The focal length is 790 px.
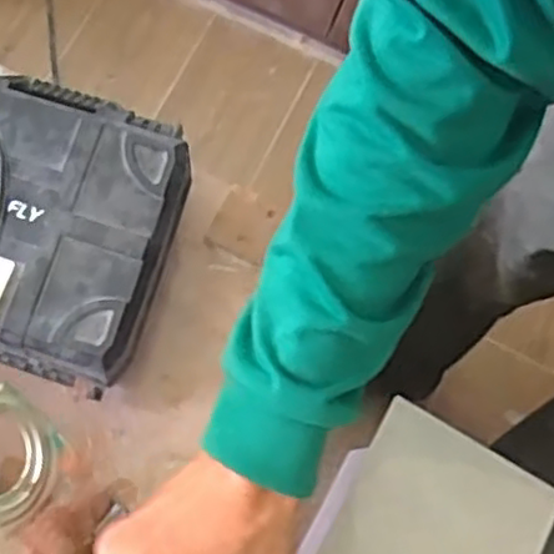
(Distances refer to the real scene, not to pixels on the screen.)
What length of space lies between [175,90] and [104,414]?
75.1 centimetres

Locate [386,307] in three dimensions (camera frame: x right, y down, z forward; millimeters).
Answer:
(46, 13, 373)

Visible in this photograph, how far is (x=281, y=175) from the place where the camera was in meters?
1.325

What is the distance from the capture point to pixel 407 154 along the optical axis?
0.352 m

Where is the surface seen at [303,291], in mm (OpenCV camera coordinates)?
(10, 6, 363)

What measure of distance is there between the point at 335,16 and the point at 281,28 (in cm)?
11.1

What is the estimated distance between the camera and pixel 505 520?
0.927 metres

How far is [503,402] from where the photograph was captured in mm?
1241

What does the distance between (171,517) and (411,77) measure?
0.712 feet

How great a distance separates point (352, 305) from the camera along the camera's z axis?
364mm

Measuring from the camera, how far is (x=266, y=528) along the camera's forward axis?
14.01 inches

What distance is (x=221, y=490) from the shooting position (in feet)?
1.186

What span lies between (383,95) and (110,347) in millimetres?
298

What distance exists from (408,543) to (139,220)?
519mm

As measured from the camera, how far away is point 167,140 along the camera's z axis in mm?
615

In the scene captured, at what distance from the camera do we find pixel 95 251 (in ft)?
1.896

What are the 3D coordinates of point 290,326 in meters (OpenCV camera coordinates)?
(0.004, 0.021, 0.363)
